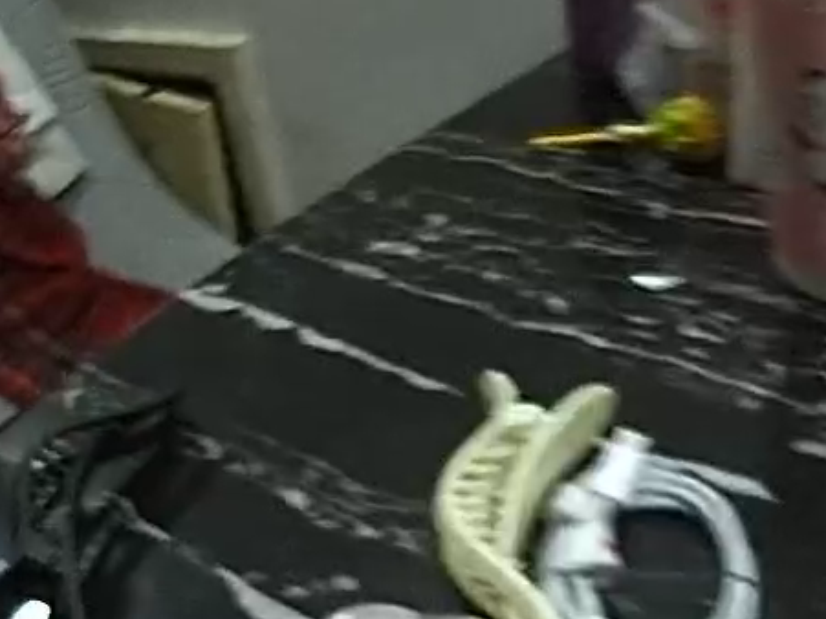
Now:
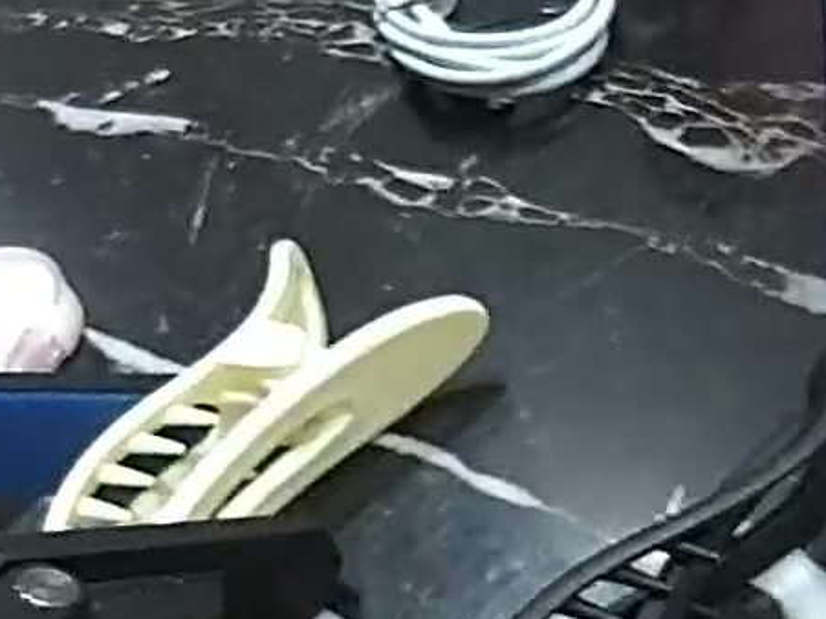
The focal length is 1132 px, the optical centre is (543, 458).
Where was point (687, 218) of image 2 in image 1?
out of view
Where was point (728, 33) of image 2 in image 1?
out of view
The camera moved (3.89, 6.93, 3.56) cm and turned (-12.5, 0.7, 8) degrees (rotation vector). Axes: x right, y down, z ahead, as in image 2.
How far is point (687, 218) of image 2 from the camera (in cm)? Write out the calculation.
Match in image 1: out of view, so can't triangulate
Estimated depth ~ 18.7 cm
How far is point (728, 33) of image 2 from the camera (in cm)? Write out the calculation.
Match in image 1: out of view, so can't triangulate
Estimated depth ~ 21.8 cm
